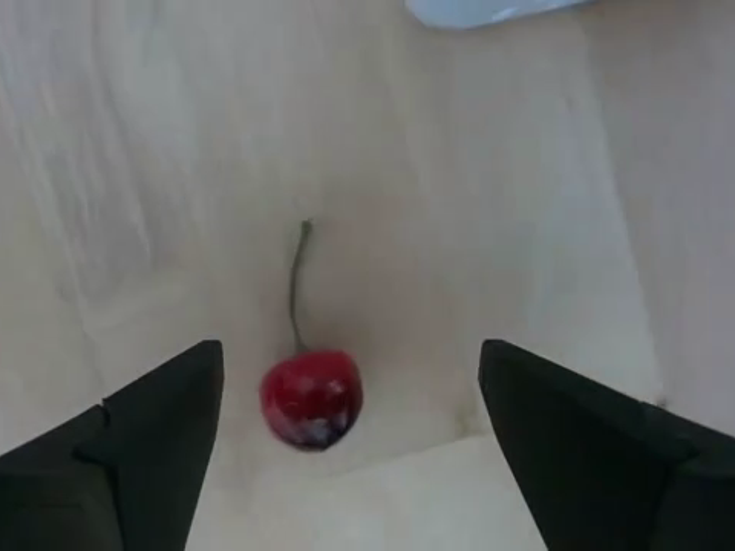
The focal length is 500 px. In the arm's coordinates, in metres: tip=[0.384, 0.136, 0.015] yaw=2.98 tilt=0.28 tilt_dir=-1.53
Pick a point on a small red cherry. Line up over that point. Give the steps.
Small red cherry: at (311, 400)
Where the gripper would land: (356, 352)
Gap right in the picture ~ -0.011 m
Gap up in the picture ~ -0.010 m
Picture right, in the arm's axes = (cos(yaw), sin(yaw)) = (cos(2.98), sin(2.98)) = (-0.987, 0.161)
Picture up, in the arm's axes = (-sin(yaw), cos(yaw)) = (-0.161, -0.987)
Move = gap right * picture right + gap up * picture up = -0.011 * (-0.987, 0.161) + (-0.010) * (-0.161, -0.987) = (0.012, 0.008) m
New position = tip + move = (0.384, 0.136) + (0.012, 0.008) = (0.396, 0.144) m
Distance to move = sqrt(0.012**2 + 0.008**2) = 0.014 m
Already lined up (within 0.02 m)? 0.014 < 0.02, so yes
